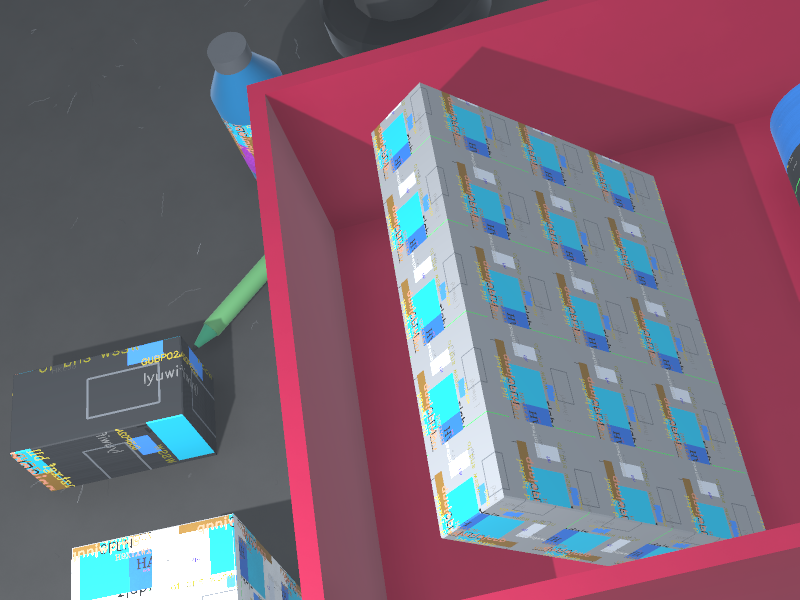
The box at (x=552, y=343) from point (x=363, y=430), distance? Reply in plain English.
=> The direct distance between the box at (x=552, y=343) and point (x=363, y=430) works out to 21.4 cm.
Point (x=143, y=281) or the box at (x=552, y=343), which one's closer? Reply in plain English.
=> In the comparison between the box at (x=552, y=343) and point (x=143, y=281), the closer to the camera is the box at (x=552, y=343).
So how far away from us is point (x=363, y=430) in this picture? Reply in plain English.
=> The scene depth at point (x=363, y=430) is 94.7 cm.
